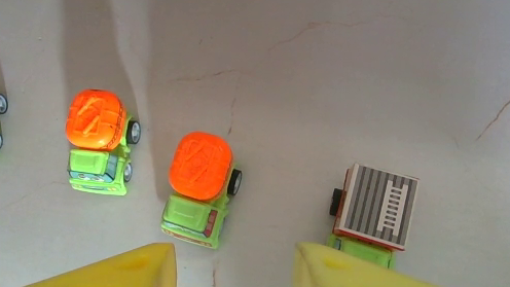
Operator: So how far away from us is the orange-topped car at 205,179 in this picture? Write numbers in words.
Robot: Eighteen centimetres.
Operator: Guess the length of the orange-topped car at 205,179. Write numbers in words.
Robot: Five centimetres.
